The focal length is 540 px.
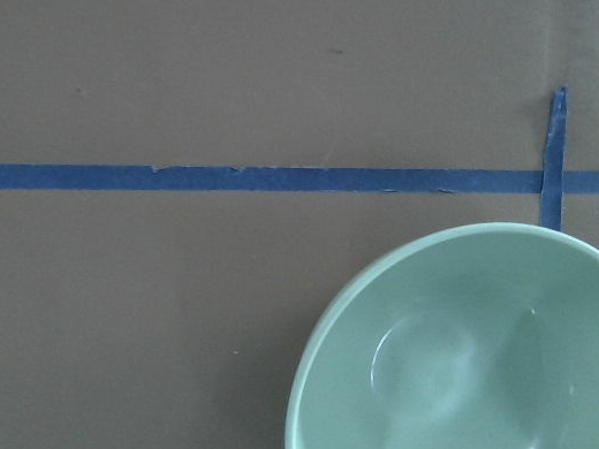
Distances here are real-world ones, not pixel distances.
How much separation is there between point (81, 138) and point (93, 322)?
0.236 feet

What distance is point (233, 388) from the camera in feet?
0.713

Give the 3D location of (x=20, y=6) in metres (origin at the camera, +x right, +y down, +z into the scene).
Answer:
(-0.105, -0.082, 0.197)

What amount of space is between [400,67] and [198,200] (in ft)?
0.315

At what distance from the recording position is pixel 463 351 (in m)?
0.212

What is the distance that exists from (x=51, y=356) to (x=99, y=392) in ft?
0.077

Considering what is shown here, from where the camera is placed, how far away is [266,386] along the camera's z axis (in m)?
0.219

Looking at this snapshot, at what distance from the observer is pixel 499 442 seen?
0.699 ft

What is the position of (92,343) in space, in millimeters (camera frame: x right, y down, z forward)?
(-81, 47, 211)

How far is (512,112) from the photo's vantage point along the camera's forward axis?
21.9 cm

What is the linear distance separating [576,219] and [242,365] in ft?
0.497

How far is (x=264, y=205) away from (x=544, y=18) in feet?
0.449

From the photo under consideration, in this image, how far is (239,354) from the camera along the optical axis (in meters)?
0.216

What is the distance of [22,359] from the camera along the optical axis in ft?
0.684

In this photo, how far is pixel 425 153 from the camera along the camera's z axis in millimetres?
217

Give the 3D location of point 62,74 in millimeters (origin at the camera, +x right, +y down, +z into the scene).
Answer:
(-90, -57, 201)

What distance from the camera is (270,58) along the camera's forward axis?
0.207 m

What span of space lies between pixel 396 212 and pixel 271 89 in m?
0.070
